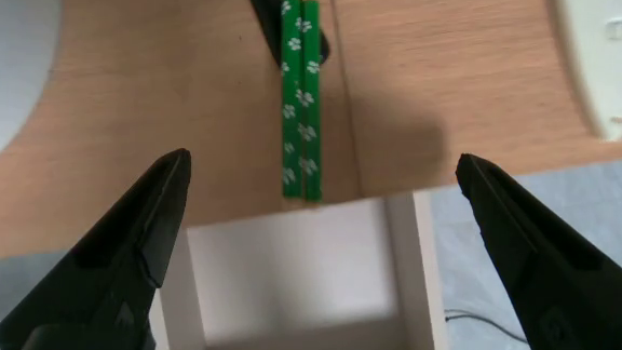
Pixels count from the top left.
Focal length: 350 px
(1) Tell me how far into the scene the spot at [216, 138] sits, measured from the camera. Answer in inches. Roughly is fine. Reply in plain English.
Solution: Measured from the camera, the spot at [216, 138] is 6 in away.
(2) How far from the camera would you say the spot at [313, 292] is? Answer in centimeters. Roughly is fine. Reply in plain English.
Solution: The spot at [313, 292] lies at roughly 58 cm from the camera.
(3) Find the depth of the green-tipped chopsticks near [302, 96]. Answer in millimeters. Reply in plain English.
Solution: In this image, the depth of the green-tipped chopsticks near [302, 96] is roughly 153 mm.
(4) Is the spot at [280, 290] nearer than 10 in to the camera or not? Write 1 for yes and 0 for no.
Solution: 0
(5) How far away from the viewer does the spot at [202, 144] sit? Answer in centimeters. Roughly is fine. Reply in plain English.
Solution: The spot at [202, 144] sits 16 cm from the camera.
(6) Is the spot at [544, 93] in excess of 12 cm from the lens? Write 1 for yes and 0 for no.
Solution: 1
